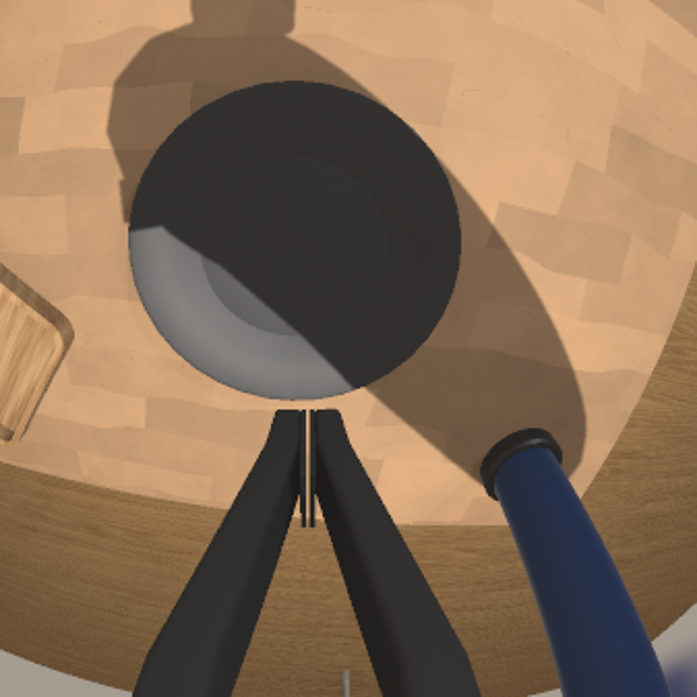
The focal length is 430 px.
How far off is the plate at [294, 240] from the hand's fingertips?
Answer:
19.1 cm
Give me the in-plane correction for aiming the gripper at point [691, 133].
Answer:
right by 34.3 cm, up by 15.8 cm
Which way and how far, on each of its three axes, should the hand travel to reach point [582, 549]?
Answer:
right by 21.4 cm, down by 16.0 cm, forward by 5.2 cm
